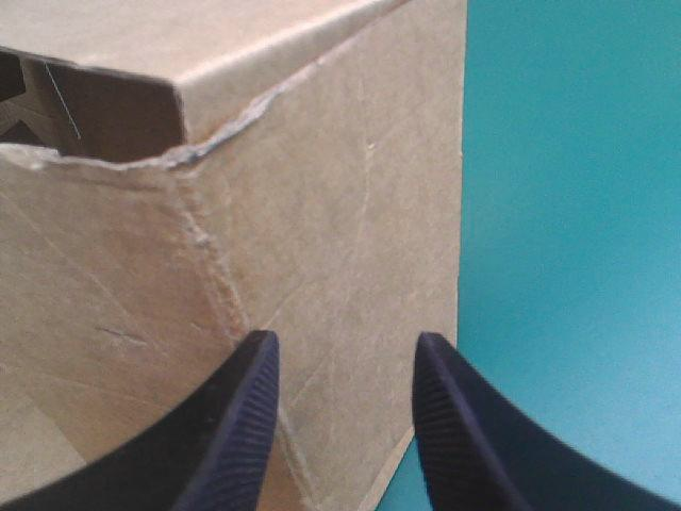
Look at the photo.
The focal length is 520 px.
Q1. my fingertips and the box at (x=253, y=172): how far apart (cm)?
A1. 5.1 cm

Q2. my fingertips and the smooth teal-green cover at (x=570, y=277): how far apart (cm)?
A2. 18.5 cm

